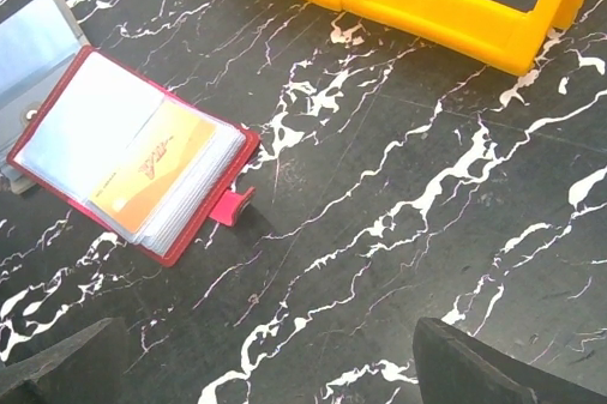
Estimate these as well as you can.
> From the camera's view, which way would the gold VIP card at (174, 137) have to be slid to move it toward the gripper, left or right? Answer in JSON.
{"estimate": "right"}
> For a person standing where the camera is and facing the same way, which hand, left or right, is farther from the gold VIP card at (174, 137)? Answer in JSON.
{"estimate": "right"}
